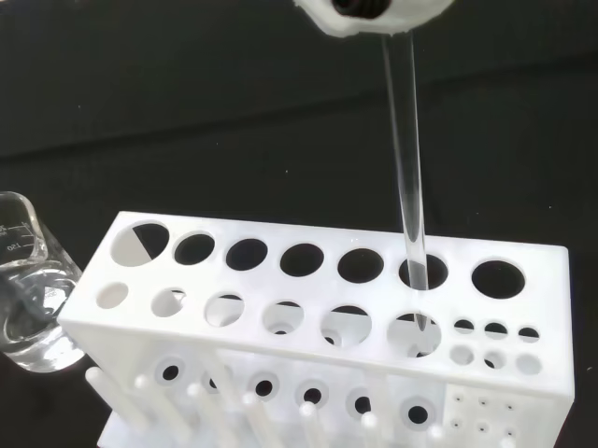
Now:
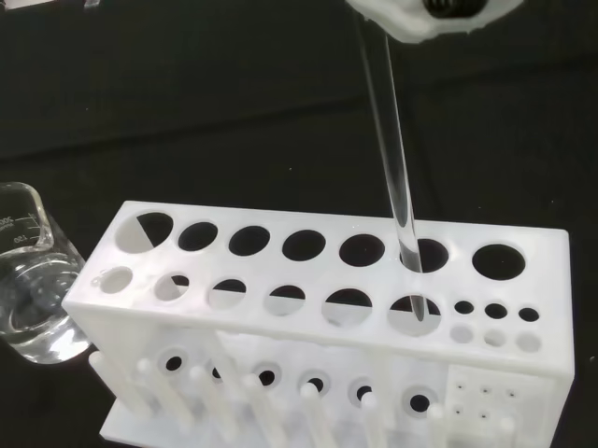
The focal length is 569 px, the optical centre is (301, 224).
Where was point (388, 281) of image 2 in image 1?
[387, 298]
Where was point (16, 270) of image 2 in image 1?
[10, 279]
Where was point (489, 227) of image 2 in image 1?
[488, 243]
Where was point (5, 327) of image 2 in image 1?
[0, 337]
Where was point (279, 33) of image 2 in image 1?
[275, 29]
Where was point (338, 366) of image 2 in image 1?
[336, 377]
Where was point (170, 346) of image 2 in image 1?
[166, 355]
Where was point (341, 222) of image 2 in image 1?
[340, 236]
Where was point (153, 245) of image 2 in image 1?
[150, 256]
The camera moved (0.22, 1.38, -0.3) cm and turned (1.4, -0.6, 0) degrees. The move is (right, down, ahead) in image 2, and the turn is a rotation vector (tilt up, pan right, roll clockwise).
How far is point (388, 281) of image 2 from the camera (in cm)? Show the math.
In image 1: (387, 298)
Lens distortion: small
Corrected for the turn = (387, 298) rotated by (-1.4, 0.6, 0) degrees = (393, 312)
Shift in y = 312 - 281 = 31 px
Pixels from centre = 312 - 224 = 88 px
Depth = (focal length · move down - pixels from centre · move ahead) / shift = (569 · 1.38 - 88 · (-0.3)) / 31 = (785.22 - (-26.4)) / 31 = 811.62 / 31 = 26.2 cm
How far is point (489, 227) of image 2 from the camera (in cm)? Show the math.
In image 1: (488, 243)
Lens distortion: small
Corrected for the turn = (488, 243) rotated by (-1.4, 0.6, 0) degrees = (495, 257)
Shift in y = 257 - 227 = 30 px
Pixels from centre = 257 - 224 = 33 px
Depth = (focal length · move down - pixels from centre · move ahead) / shift = (569 · 1.38 - 33 · (-0.3)) / 30 = (785.22 - (-9.9)) / 30 = 795.12 / 30 = 26.5 cm
